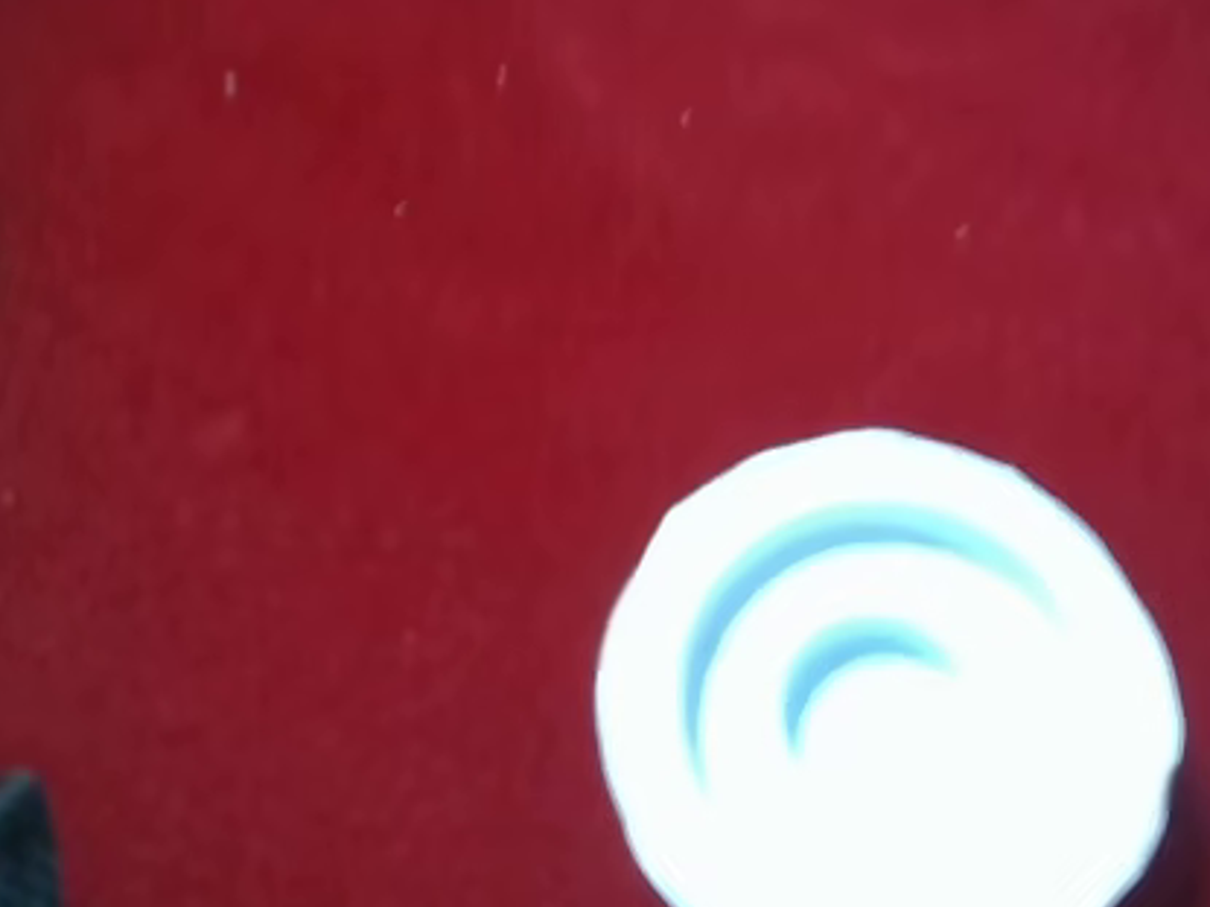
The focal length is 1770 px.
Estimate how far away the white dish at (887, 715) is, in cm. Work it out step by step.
Actual size: about 10.4 cm
Edges: (642, 872), (1121, 572)
Apparent size = sqrt((1121 - 642)^2 + (872 - 572)^2) = 565 px
Depth = focal length * actual size / apparent size = 1770 * 10.4 / 565 = 32.6 cm
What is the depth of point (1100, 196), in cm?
40.4
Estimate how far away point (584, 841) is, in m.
0.349
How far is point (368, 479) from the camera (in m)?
0.377
